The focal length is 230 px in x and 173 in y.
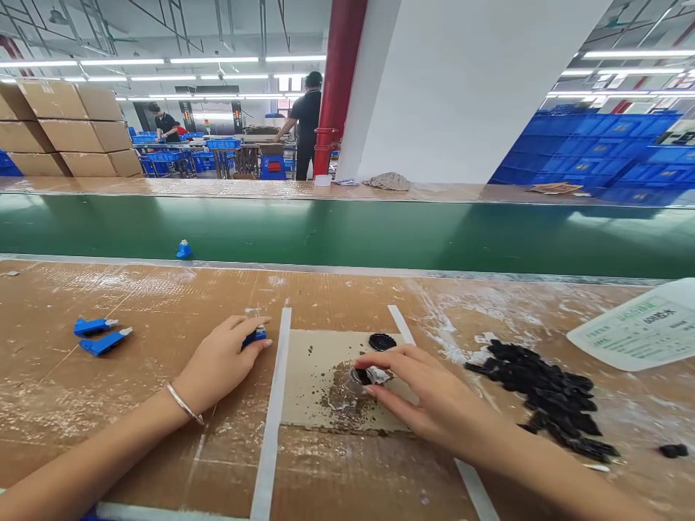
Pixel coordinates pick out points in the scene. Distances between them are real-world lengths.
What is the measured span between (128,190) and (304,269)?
107.2 centimetres

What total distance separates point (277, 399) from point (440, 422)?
156mm

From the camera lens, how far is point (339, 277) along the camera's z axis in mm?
481

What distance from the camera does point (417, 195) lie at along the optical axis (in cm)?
124.4

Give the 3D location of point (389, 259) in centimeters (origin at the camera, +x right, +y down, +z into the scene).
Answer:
(28.8, -0.4, 187.9)

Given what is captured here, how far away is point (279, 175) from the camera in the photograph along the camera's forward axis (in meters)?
3.120

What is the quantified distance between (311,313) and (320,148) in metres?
1.824

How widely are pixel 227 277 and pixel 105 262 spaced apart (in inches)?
12.19

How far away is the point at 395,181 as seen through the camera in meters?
1.220

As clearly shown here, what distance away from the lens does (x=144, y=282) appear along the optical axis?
0.358m

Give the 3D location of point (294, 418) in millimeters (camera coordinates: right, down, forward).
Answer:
(-54, 221, 233)

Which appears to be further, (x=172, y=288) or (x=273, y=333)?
(x=172, y=288)

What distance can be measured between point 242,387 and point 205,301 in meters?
0.188

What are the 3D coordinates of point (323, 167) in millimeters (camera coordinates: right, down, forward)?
(-190, -938, 1813)

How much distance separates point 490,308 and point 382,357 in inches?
12.71

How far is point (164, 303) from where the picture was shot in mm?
323

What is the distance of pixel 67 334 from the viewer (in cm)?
23.8

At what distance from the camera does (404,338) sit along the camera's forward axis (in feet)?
1.213

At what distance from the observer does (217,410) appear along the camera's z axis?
0.217m
